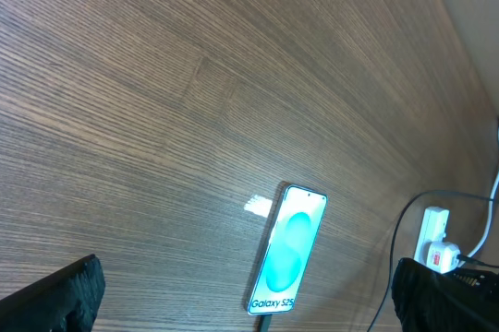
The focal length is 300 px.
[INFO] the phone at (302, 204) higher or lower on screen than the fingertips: higher
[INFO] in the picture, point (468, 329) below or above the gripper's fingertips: below
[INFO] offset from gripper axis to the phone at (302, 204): 6 cm right, 11 cm down
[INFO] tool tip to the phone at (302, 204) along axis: 21 cm
